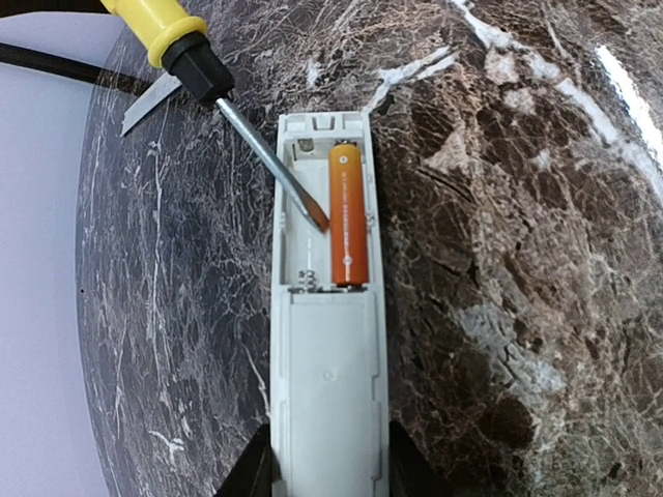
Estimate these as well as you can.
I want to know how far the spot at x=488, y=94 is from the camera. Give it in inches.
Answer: From the lens, the spot at x=488, y=94 is about 3.8 inches away.
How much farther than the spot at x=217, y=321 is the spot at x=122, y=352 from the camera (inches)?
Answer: Along the optical axis, the spot at x=122, y=352 is offset behind the spot at x=217, y=321 by 4.4 inches.
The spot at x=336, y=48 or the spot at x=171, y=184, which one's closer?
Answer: Between the spot at x=171, y=184 and the spot at x=336, y=48, the lens is nearest to the spot at x=336, y=48.
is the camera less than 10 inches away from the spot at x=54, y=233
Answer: No
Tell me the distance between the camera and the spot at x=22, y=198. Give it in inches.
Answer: The camera sees the spot at x=22, y=198 at a depth of 18.2 inches.
